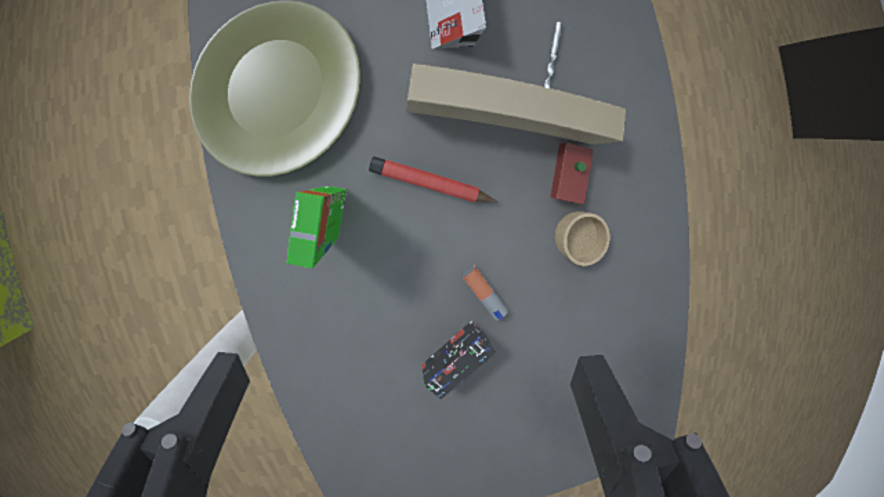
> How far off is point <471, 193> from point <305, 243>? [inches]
7
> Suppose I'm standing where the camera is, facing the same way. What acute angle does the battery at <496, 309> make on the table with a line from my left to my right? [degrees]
54
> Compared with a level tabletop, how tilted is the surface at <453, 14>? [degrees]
54
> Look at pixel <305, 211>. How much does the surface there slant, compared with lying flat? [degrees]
0
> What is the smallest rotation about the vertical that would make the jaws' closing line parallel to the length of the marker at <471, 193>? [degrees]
17
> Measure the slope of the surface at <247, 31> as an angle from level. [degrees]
23
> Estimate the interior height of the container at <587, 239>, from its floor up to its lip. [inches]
1
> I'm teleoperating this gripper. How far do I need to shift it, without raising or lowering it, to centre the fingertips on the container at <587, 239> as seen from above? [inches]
8
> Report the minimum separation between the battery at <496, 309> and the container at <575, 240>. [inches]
3
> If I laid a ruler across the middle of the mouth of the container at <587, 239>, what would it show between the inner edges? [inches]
2
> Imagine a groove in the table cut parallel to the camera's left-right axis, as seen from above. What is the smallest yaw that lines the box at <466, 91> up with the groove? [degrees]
7
